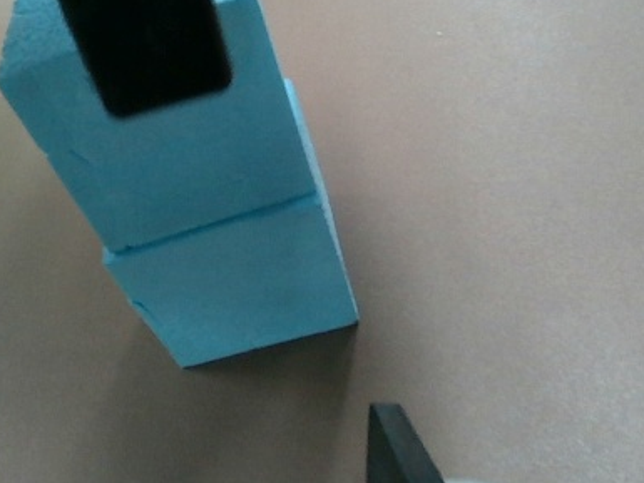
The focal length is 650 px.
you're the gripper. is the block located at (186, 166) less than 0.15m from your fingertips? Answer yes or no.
Yes.
